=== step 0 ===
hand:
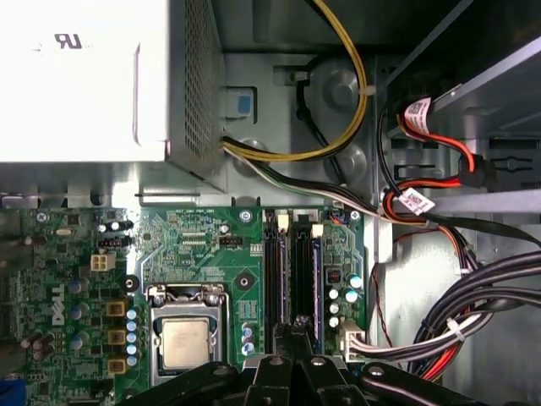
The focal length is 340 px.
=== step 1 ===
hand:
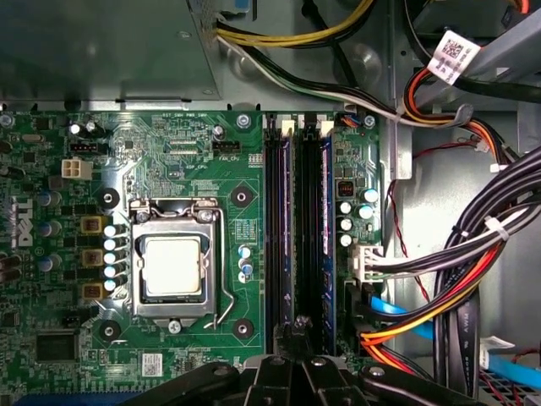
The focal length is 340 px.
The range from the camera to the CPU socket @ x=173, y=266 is 18.4cm.
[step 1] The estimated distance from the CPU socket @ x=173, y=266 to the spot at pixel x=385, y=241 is 12.5cm.
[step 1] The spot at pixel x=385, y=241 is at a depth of 20.3cm.
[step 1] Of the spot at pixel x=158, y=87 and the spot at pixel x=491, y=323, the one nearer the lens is the spot at pixel x=158, y=87.
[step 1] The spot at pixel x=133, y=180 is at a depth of 18.9cm.
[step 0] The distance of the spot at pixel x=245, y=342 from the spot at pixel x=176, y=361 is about 4.6cm.
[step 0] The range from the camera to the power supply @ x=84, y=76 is 8.0cm.
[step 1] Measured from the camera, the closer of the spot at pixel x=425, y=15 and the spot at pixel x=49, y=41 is the spot at pixel x=49, y=41.
